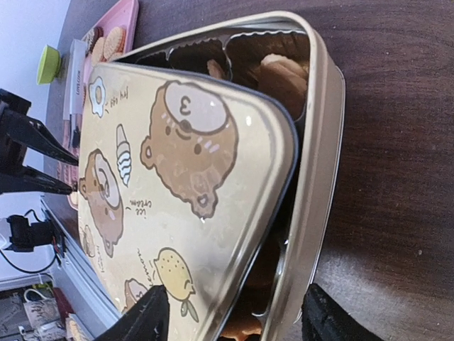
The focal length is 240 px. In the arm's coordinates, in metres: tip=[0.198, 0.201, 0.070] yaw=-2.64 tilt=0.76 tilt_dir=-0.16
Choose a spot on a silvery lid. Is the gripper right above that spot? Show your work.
Silvery lid: at (188, 158)
Going straight down, the gripper lands at: (234, 297)
Gap right in the image ~ -0.020 m
Gap up in the image ~ 0.060 m
Image right, in the arm's axes = (cos(yaw), sin(yaw)) = (cos(-2.64), sin(-2.64)) = (-0.877, -0.481)
Image up, in the arm's axes = (-sin(yaw), cos(yaw)) = (0.481, -0.877)
Move = gap right * image right + gap up * image up = -0.020 * (-0.877, -0.481) + 0.060 * (0.481, -0.877) = (0.046, -0.043) m
New position = tip + move = (0.198, 0.201) + (0.046, -0.043) = (0.244, 0.158) m
Distance to move = sqrt(0.046**2 + (-0.043)**2) = 0.063 m
Lined up (within 0.02 m)? 0.063 >= 0.02, so no
